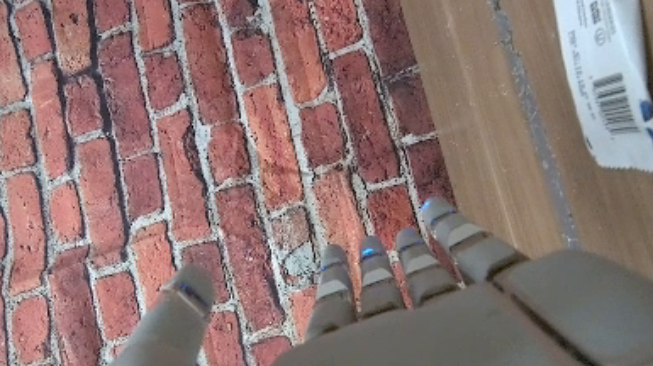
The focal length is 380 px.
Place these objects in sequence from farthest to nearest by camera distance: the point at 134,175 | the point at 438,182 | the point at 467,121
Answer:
1. the point at 134,175
2. the point at 438,182
3. the point at 467,121

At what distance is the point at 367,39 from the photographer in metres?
0.576

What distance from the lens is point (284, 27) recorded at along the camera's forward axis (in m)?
0.609

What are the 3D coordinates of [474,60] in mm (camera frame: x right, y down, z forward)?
(124, -93, 325)

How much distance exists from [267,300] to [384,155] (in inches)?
9.98

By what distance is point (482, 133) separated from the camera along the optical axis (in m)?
0.342

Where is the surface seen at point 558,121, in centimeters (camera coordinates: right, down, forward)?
(13.2, -3.1, 21.5)

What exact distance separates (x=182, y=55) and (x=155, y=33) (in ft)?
0.199

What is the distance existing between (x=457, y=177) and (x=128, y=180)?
19.08 inches

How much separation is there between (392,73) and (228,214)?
30.4 centimetres

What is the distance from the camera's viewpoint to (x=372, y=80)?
56.4 cm

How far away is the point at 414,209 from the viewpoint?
1.679ft

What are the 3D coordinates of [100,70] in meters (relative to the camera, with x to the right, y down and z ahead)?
(-0.362, -0.163, 0.638)

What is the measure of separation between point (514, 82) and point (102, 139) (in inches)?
23.51

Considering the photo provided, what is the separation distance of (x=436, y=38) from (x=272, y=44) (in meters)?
0.279

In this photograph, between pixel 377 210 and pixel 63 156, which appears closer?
pixel 377 210

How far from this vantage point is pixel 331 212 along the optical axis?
20.91 inches

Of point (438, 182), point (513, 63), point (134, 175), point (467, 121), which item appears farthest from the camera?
point (134, 175)

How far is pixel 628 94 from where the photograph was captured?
0.159 meters

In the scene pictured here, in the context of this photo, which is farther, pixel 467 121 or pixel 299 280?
pixel 299 280

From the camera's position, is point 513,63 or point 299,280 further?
point 299,280

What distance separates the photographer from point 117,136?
611mm

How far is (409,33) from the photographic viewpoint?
0.548m
